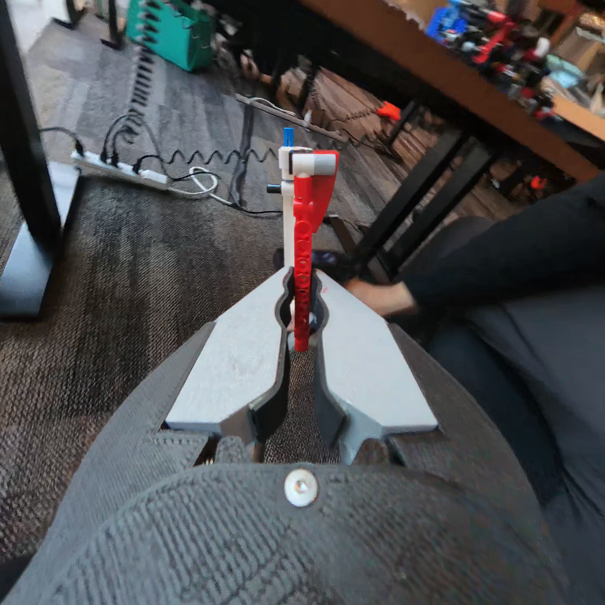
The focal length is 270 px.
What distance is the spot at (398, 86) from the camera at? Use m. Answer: Around 0.33 m.
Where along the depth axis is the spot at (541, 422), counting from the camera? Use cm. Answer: Around 28 cm.
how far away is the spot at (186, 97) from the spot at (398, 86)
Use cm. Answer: Around 170 cm.
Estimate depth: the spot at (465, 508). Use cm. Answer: Around 5 cm.
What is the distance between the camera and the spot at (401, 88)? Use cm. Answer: Around 33 cm.
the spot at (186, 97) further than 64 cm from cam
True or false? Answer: True.
